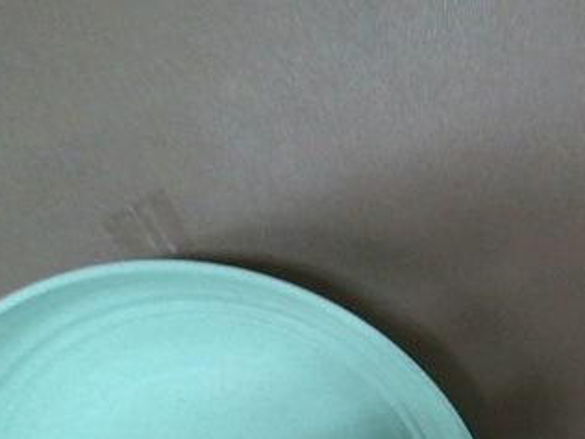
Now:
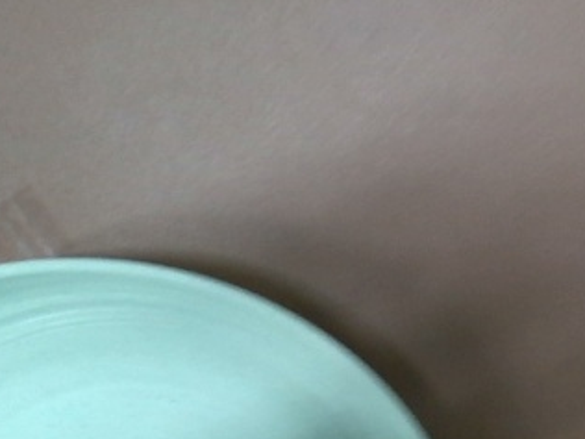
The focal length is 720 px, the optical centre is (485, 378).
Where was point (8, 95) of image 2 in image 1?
[155, 108]
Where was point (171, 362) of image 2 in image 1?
[264, 354]
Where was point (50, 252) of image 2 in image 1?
[172, 248]
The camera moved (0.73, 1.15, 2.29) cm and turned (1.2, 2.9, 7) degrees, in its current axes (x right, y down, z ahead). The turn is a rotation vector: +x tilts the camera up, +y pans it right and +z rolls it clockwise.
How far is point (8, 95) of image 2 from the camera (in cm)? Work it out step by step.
In image 1: (155, 108)
Lens distortion: too large to triangulate
Depth ~ 19.0 cm
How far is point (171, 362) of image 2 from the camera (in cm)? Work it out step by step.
In image 1: (264, 354)
Lens distortion: small
Without the rotation = (264, 354) rotated by (-1.2, -2.9, -7) degrees = (223, 399)
Disparity in x = 223 - 171 = 52 px
Pixels from centre = 223 - 485 = -262 px
Depth = (focal length * move right - pixels from centre * move ahead) / disparity = (720 * 0.73 - (-262) * 2.29) / 52 = (525.6 - (-599.98)) / 52 = 1125.58 / 52 = 21.6 cm
